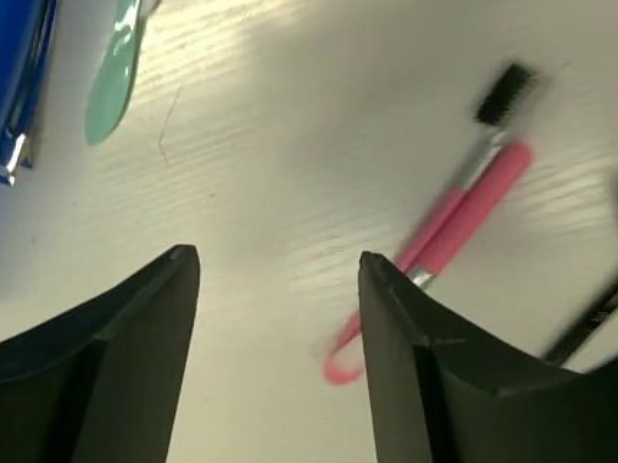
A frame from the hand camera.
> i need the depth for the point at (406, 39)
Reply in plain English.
The distance from the camera to the point at (406, 39) is 19.8 cm.
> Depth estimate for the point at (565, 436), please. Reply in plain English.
The point at (565, 436) sits 4.3 cm from the camera.
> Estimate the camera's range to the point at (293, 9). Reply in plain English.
The distance between the camera and the point at (293, 9) comes out to 19.5 cm.
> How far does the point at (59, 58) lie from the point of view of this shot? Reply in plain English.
The point at (59, 58) is at a depth of 20.4 cm.
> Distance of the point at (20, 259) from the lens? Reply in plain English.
Measured from the camera, the point at (20, 259) is 23.9 cm away.
